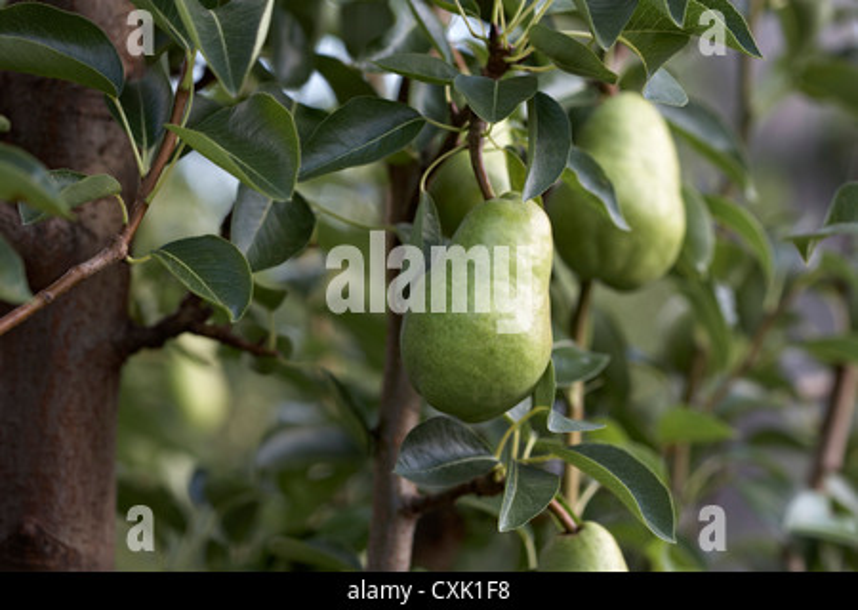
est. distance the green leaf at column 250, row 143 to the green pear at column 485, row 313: 0.120m
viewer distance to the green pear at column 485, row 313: 0.668m
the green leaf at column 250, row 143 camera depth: 0.647m
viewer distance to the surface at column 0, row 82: 0.791m
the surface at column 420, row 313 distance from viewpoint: 0.673m
